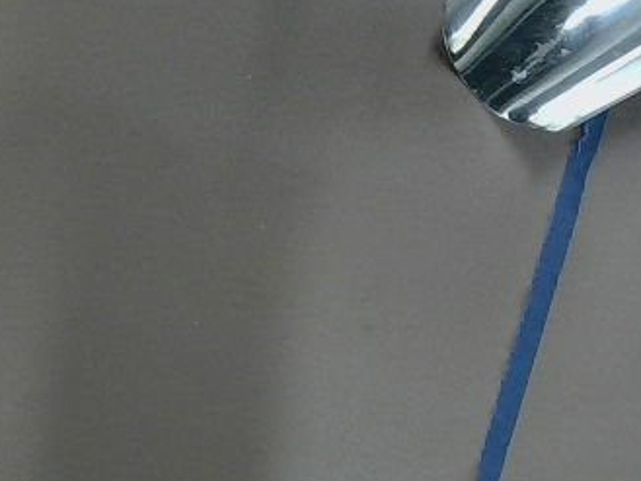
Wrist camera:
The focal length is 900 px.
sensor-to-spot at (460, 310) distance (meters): 0.352
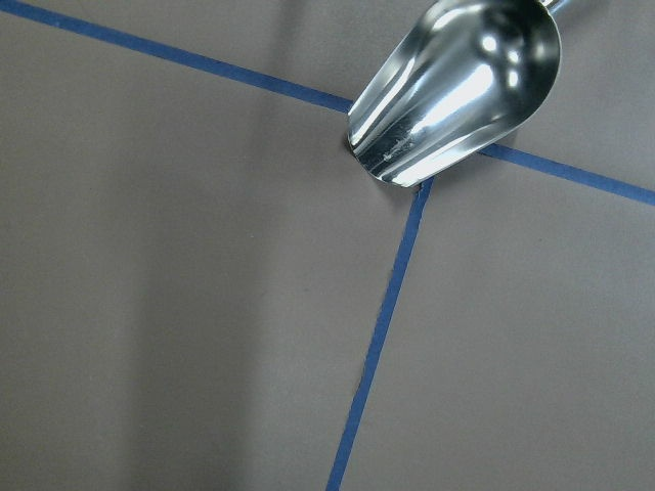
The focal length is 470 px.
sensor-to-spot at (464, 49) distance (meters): 0.317
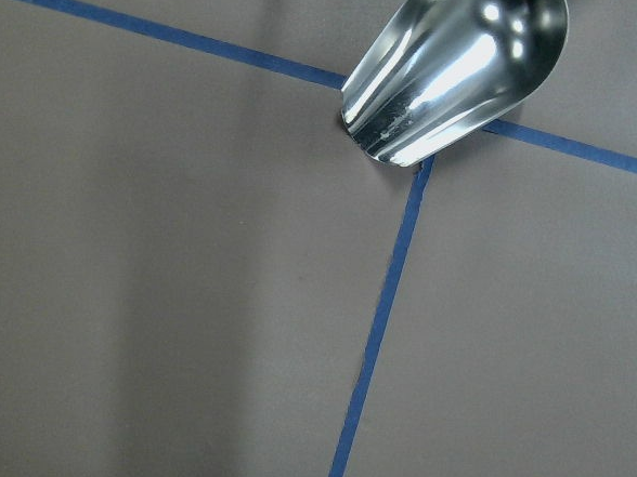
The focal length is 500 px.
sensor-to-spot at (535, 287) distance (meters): 0.353
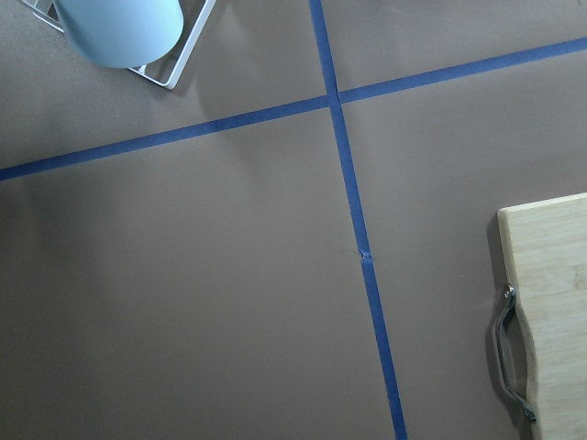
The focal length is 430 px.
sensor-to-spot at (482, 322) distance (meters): 0.351
